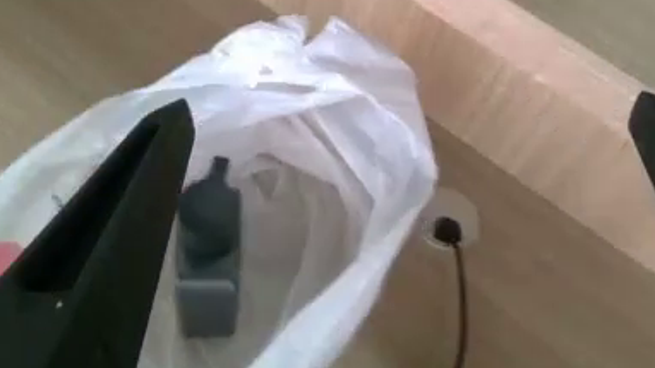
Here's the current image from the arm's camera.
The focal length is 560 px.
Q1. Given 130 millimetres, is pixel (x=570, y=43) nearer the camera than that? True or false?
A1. False

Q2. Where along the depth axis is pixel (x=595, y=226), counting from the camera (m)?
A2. 0.469

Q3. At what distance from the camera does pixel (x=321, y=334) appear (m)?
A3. 0.291

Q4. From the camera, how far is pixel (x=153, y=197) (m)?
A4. 0.103

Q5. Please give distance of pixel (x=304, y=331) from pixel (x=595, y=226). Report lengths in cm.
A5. 31.2

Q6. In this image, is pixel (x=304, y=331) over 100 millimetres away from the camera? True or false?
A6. True

